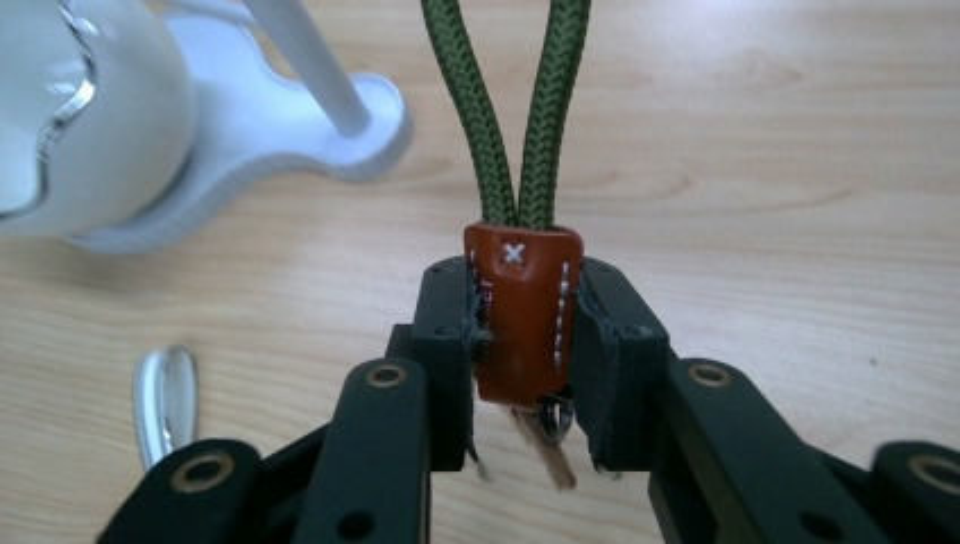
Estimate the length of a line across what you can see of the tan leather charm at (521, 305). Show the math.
True size: about 3.3 cm
Opposite edges: (518, 406), (524, 229)
Size in pixels = sqrt((524 - 518)^2 + (406 - 229)^2) = 177 px
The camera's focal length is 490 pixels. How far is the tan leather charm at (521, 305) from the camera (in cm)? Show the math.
Distance from the camera = focal length * true size / size in pixels = 490 * 3.3 / 177 = 9.1 cm
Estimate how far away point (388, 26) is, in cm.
30.0
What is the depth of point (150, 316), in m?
0.26
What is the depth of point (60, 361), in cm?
26.4
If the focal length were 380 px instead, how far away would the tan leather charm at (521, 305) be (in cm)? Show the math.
Distance from the camera = focal length * true size / size in pixels = 380 * 3.3 / 177 = 7.1 cm
